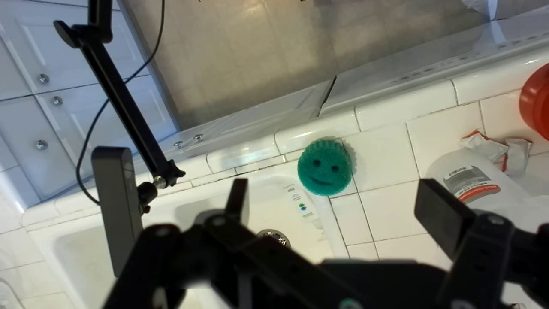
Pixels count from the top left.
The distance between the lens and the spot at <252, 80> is 60.1 in.
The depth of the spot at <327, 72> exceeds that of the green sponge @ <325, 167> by 34.5 in.
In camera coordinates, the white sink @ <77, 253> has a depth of 36.8 in.
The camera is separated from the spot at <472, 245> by 3.7 in.
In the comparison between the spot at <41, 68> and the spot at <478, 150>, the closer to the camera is the spot at <478, 150>.
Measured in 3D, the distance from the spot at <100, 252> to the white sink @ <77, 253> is 3.2 in.
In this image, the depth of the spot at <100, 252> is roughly 39.8 in.
